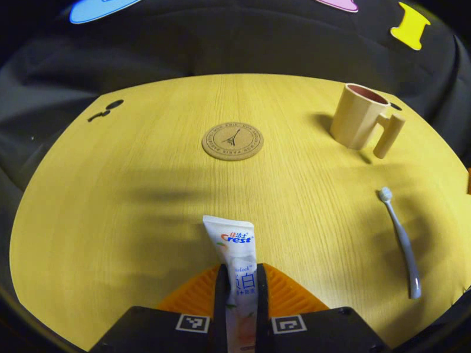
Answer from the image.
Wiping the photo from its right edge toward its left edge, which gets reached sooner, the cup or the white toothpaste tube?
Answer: the cup
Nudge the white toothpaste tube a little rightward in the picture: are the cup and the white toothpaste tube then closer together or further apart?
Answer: closer together
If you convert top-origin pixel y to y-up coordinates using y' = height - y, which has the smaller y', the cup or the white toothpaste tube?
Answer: the white toothpaste tube
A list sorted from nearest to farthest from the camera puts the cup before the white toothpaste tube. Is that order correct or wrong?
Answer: wrong
